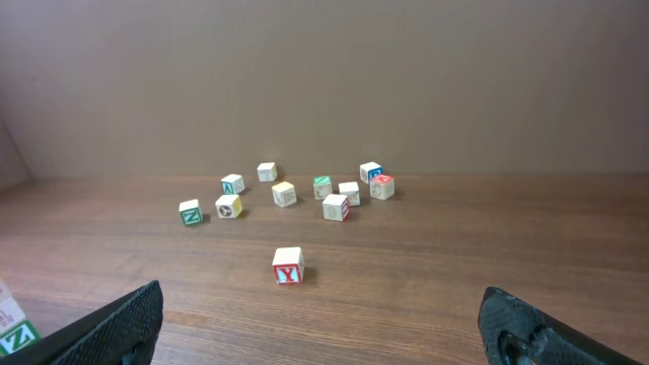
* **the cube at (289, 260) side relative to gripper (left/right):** left
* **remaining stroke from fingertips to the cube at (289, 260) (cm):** 23.6
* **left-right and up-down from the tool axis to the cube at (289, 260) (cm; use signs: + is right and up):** [-3.8, -16.9]
